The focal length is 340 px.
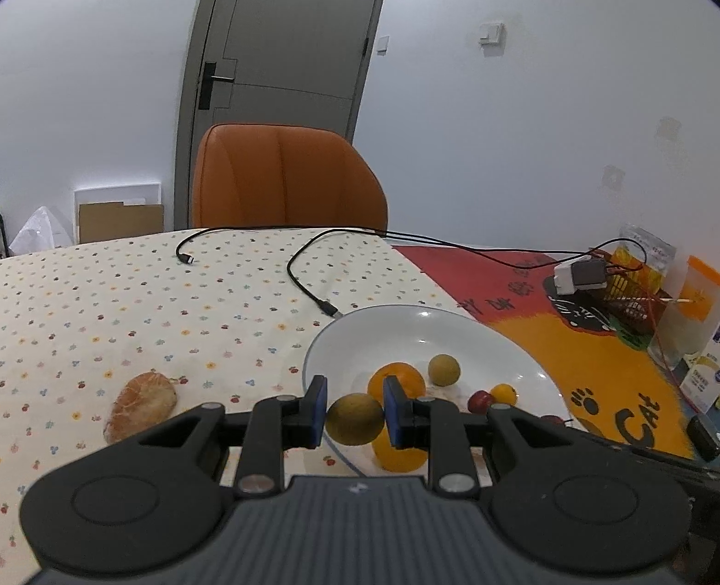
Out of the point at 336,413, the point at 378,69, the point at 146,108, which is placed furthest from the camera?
the point at 378,69

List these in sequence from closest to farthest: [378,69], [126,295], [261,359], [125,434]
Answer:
[125,434]
[261,359]
[126,295]
[378,69]

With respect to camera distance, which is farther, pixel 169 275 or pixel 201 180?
pixel 201 180

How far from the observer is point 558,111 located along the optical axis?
0.707 m

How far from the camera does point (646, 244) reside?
0.524 m

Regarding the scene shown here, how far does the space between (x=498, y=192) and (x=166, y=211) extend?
1436mm

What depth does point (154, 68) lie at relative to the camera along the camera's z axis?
1.070m

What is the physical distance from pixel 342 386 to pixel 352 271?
0.226 m

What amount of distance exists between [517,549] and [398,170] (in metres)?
1.467

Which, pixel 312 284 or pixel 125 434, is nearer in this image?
pixel 125 434

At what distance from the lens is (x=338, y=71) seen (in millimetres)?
1463

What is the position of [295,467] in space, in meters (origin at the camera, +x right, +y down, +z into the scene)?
(-0.040, 0.108, 0.191)

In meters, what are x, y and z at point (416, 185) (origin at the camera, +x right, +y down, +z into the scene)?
(0.223, -0.423, 1.296)

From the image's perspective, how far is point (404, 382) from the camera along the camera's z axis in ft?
0.735

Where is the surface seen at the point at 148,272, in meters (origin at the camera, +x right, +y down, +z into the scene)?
(-0.247, -0.025, 0.346)

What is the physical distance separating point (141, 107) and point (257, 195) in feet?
3.746

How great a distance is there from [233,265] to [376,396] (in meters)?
0.262

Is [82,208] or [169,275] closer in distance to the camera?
[169,275]

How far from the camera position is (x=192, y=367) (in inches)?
9.56

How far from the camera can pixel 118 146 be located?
1.169m

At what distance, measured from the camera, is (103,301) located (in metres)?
0.282

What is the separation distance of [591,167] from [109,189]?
181.7cm

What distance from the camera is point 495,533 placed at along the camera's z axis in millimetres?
43
